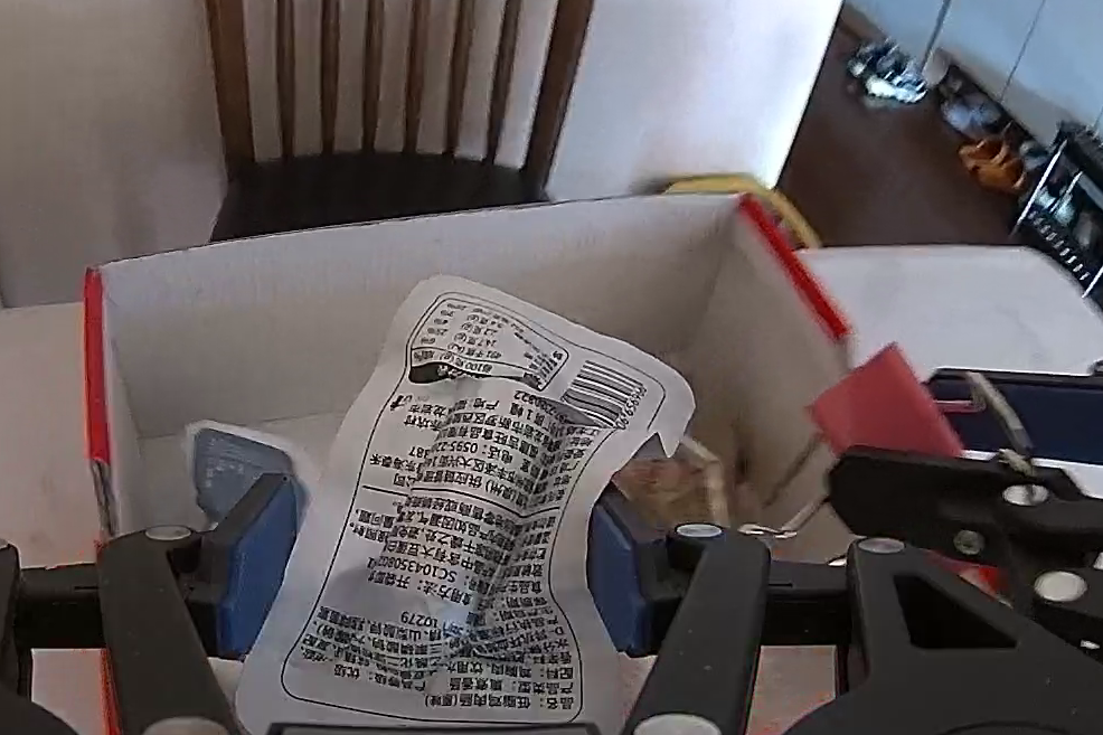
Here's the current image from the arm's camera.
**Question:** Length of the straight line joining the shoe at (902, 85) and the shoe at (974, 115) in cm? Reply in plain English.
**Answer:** The estimated distance from the shoe at (974, 115) to the shoe at (902, 85) is 25.7cm.

